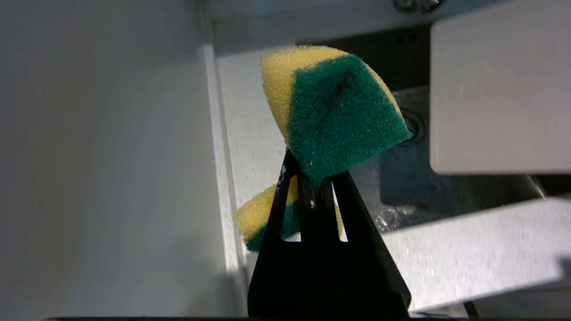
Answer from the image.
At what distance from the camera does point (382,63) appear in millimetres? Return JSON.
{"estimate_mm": 691}
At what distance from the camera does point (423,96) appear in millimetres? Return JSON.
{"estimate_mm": 763}
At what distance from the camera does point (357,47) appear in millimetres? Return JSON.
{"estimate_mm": 639}
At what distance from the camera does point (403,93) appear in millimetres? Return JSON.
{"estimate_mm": 773}
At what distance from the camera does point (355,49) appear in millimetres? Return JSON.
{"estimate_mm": 637}
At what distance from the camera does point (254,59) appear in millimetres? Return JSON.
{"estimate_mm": 564}
